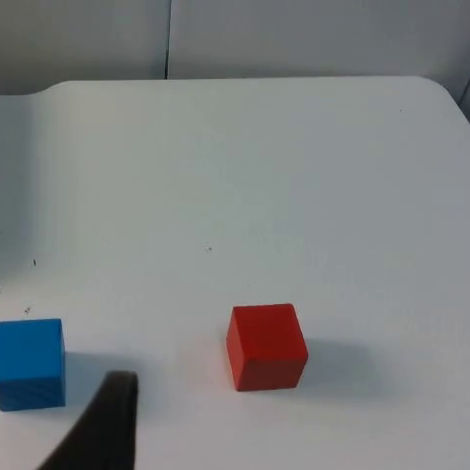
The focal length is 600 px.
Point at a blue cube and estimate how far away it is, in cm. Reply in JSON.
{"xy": [28, 361], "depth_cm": 43.0}
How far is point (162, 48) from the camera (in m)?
0.773
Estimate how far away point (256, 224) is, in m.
0.597
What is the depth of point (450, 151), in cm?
68.4
